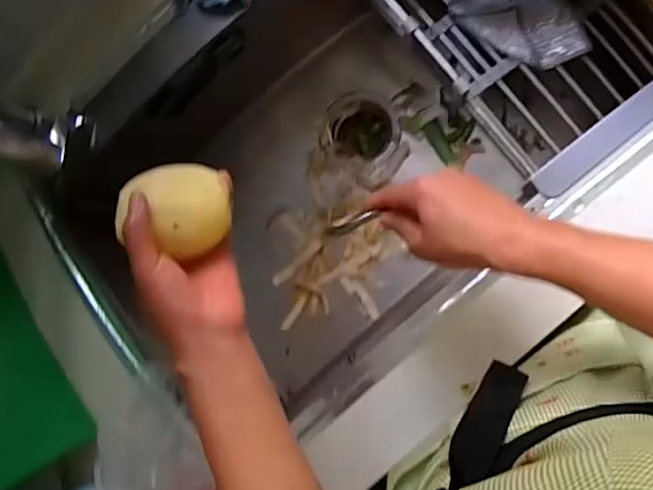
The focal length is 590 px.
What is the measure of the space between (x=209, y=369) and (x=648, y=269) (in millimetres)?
279

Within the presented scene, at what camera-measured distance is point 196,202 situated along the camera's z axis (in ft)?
1.316

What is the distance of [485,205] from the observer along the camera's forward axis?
0.374 m

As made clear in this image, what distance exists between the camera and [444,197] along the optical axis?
392mm

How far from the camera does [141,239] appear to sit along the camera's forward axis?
1.244 ft

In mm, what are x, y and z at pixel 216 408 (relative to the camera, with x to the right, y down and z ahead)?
(-76, 98, 362)

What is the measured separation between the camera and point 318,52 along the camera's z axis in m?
0.740

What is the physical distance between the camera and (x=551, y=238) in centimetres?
34.1

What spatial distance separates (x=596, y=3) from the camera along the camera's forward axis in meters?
0.561

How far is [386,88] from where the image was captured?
75.4 centimetres

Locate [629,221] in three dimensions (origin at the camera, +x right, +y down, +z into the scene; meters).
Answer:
(0.280, -0.025, 0.496)

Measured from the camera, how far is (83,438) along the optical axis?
544 mm

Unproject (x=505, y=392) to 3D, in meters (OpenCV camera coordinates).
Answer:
(0.123, 0.103, 0.388)
